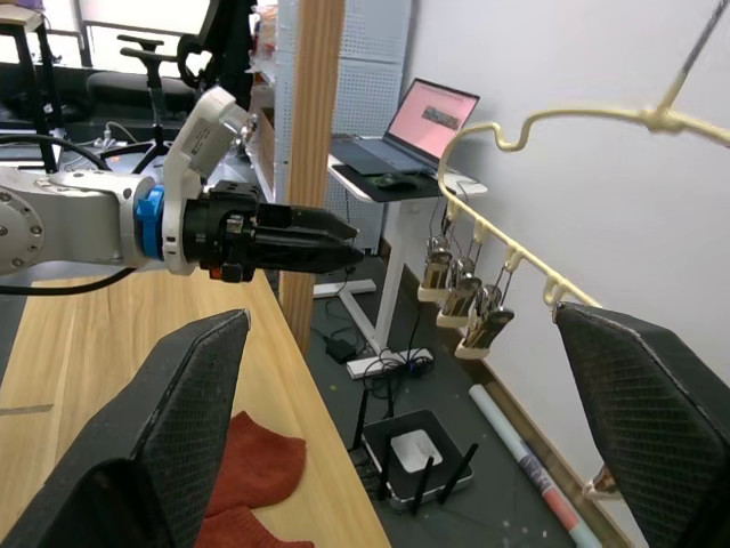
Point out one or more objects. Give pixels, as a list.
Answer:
- laptop (423,119)

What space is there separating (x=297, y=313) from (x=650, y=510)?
60.7cm

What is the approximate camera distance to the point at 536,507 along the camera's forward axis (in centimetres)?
107.8

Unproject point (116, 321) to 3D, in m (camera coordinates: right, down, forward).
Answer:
(-0.305, 0.062, 0.540)

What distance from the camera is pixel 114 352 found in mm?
494

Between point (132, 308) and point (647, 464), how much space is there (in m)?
0.602

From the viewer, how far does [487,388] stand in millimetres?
1389

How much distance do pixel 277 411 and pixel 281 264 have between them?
209 millimetres

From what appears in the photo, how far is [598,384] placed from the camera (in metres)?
0.089

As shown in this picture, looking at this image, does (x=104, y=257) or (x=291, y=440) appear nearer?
(x=104, y=257)

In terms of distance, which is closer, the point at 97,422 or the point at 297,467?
the point at 97,422

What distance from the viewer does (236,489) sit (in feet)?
1.197

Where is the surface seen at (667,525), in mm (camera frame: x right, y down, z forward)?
(47, 39, 68)

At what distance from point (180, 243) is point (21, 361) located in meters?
0.331

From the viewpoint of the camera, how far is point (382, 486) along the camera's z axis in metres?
1.010

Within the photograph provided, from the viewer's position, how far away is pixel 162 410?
6.4 cm

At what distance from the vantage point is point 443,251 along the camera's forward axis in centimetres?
29.3

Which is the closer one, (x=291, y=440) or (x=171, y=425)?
(x=171, y=425)
